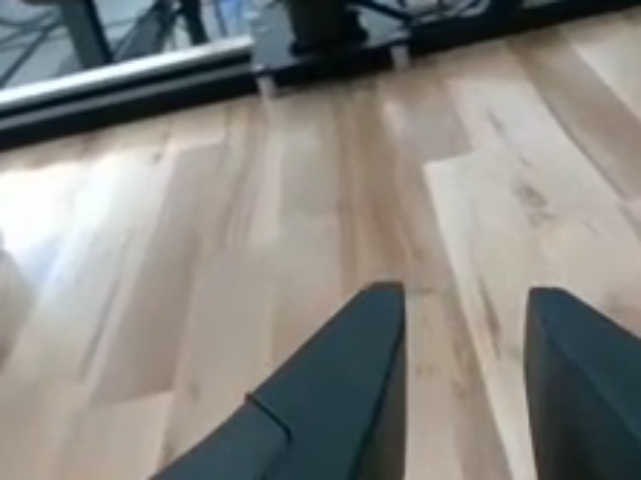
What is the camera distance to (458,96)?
63.6cm

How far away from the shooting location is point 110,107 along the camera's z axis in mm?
771

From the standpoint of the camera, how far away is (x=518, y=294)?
1.346 ft

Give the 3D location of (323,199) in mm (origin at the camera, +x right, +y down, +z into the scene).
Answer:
(3, -24, 545)

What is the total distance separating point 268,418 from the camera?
0.240ft

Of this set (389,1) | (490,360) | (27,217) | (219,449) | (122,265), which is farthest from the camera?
(389,1)

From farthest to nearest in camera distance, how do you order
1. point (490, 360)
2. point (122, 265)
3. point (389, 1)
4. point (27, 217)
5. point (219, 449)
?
point (389, 1)
point (27, 217)
point (122, 265)
point (490, 360)
point (219, 449)

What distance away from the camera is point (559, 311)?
0.096m

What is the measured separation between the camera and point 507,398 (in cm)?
35.5

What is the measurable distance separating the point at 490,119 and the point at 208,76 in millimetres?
271

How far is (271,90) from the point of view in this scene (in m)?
0.742

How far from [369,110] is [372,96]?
2.7 centimetres

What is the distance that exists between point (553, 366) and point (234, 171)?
0.535 meters

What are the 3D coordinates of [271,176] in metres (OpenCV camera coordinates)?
(-0.030, -0.041, 0.593)

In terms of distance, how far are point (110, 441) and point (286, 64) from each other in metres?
0.411

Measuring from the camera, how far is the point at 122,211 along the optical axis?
1.990 feet

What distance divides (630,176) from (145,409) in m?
0.267

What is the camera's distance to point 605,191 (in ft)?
1.541

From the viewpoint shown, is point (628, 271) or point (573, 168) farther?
point (573, 168)

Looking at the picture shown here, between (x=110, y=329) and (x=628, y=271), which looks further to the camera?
(x=110, y=329)

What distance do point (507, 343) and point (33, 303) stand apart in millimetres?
273

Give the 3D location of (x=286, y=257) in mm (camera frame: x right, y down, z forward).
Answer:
(-17, 8, 496)

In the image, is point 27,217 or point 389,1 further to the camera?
point 389,1
